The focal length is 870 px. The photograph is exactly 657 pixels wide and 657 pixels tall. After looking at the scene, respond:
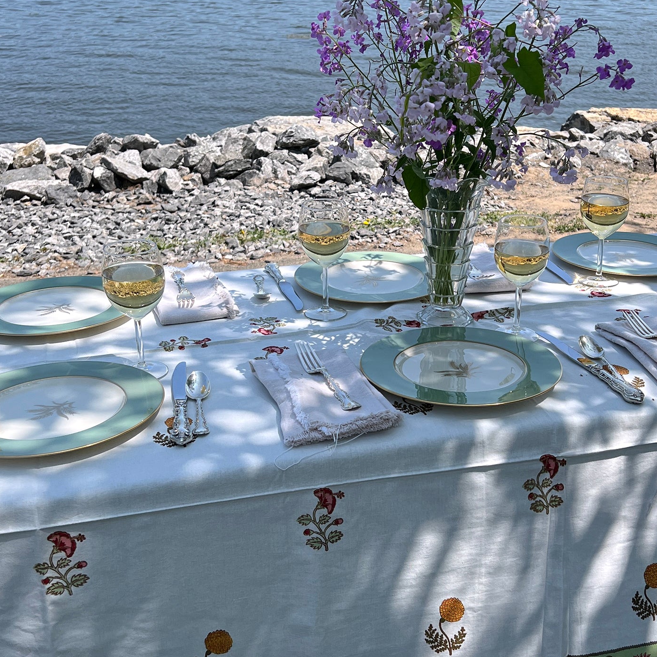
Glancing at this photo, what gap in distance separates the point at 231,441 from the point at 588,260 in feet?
4.46

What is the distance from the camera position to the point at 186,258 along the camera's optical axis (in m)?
6.04

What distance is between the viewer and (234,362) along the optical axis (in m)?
1.94

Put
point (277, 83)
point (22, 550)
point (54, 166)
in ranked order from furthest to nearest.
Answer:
point (277, 83)
point (54, 166)
point (22, 550)

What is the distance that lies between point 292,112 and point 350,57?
12.9m

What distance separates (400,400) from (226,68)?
17.6m

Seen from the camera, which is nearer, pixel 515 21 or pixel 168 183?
pixel 515 21

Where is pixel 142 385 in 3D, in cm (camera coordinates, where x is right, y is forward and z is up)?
(-36, 173, -11)

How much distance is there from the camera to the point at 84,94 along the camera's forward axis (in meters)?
15.8

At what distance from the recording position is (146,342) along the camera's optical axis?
2.06 m

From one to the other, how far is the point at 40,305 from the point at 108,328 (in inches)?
8.5

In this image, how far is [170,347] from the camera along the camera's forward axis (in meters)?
2.03

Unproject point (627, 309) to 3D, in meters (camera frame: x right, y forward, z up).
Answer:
(0.74, 2.12, 0.05)

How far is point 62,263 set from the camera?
603 cm

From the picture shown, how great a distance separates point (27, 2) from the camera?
27657 mm

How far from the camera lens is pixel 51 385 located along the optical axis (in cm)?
175

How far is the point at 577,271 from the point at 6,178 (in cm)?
659

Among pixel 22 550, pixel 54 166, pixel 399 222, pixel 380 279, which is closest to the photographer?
pixel 22 550

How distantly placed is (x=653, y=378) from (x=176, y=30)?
23.5 meters

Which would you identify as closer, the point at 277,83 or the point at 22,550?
the point at 22,550

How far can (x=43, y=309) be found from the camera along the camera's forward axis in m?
2.19

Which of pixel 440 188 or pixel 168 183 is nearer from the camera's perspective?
pixel 440 188

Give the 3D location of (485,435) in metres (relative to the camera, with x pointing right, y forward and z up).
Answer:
(0.29, 1.61, -0.20)
